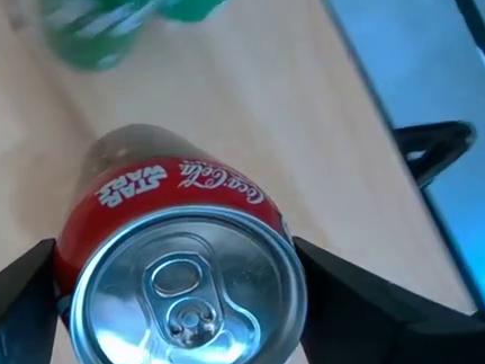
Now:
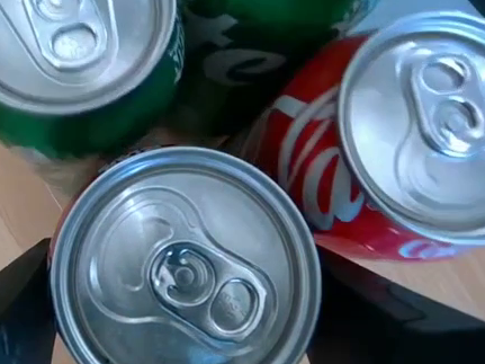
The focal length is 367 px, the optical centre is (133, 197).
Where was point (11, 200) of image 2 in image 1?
[13, 76]
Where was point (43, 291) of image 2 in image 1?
on the gripper
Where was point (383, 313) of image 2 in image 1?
on the gripper
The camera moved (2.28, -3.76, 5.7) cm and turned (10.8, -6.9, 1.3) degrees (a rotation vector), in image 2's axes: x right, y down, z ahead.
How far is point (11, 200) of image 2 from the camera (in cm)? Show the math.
Same point in image 1: (13, 76)
Lens distortion: small
Without the rotation = (13, 76) rotated by (-10.8, 6.9, -1.3) degrees = (62, 154)
Parallax in x = 62 - 11 = 51 px
Pixels from centre = 62 - 133 = -71 px
Depth = (focal length × move right - pixels from centre × move ahead) / parallax = (367 × 2.28 - (-71) × 5.7) / 51 = (836.76 - (-404.7)) / 51 = 1241.46 / 51 = 24.3 cm
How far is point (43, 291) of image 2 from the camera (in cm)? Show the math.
Same point in image 1: it moves with the camera, so can't triangulate
Depth by eye ≈ 8.6 cm
